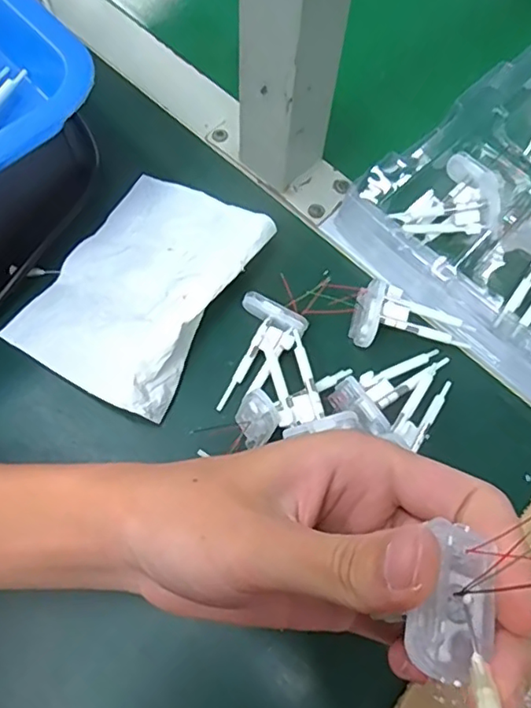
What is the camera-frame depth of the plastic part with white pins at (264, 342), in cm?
31.3
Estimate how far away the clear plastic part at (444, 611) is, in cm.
14.5
